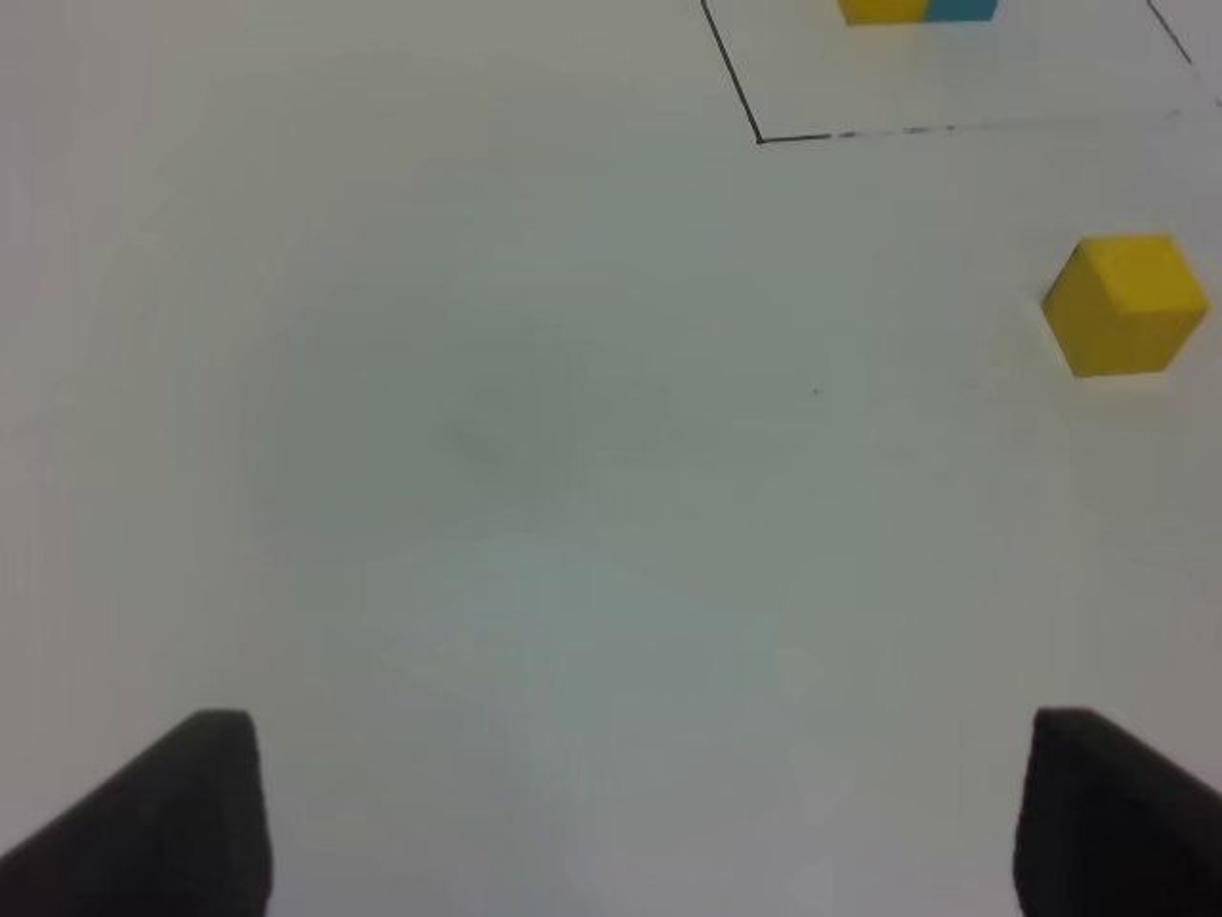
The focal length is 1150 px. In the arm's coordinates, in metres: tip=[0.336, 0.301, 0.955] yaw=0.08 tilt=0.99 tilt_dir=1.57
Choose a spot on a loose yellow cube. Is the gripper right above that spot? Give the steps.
Loose yellow cube: at (1125, 302)
Where the gripper would land: below the image
Offset right in the image ≈ 0.210 m
Offset up in the image ≈ 0.246 m
Image right, in the arm's axes = (cos(yaw), sin(yaw)) = (cos(0.08), sin(0.08)) = (0.997, 0.080)
Image up, in the arm's axes = (-sin(yaw), cos(yaw)) = (-0.080, 0.997)
Move = offset right × image right + offset up × image up = 0.210 × (0.997, 0.080) + 0.246 × (-0.080, 0.997) = (0.190, 0.262) m
Goal = tip + move = (0.336, 0.301) + (0.190, 0.262) = (0.526, 0.563) m
Length of the move = √(0.190² + 0.262²) = 0.324 m
Lined up (within 0.02 m)? 0.324 ≥ 0.02, so no
